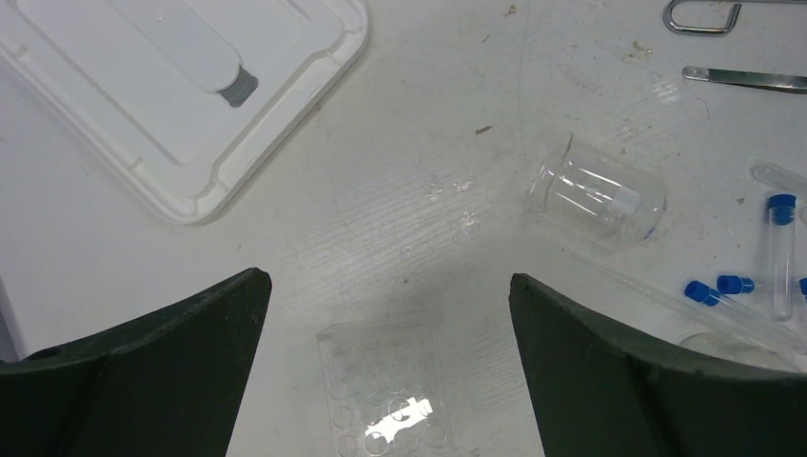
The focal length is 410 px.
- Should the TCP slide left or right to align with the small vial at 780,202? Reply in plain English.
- To line up with the small vial at 780,202, the gripper must shift right.
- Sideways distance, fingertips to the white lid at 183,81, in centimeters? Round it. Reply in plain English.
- The left-right offset of the white lid at 183,81 with respect to the end effector is 17cm to the left.
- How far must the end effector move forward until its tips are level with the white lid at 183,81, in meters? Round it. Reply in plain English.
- The approach-axis offset between the TCP and the white lid at 183,81 is 0.21m.
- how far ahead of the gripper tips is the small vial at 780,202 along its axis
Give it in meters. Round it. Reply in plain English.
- Projected onto the approach axis, the distance from the fingertips to the small vial at 780,202 comes to 0.11m.
